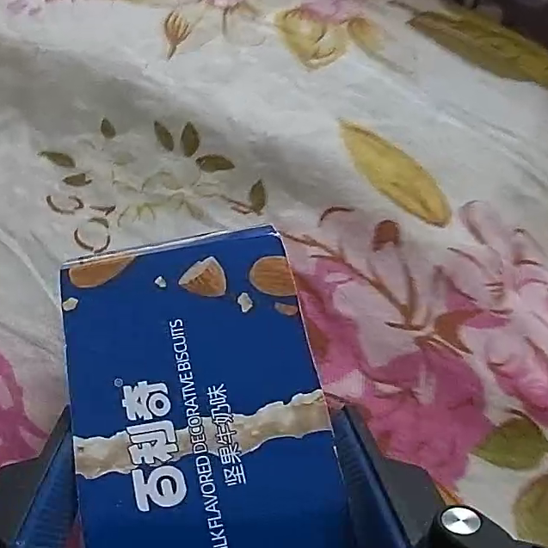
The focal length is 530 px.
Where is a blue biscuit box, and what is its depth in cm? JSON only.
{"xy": [216, 528], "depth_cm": 9.4}
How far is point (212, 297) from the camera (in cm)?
11.9
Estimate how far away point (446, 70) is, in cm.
21.0
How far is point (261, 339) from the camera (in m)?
0.11
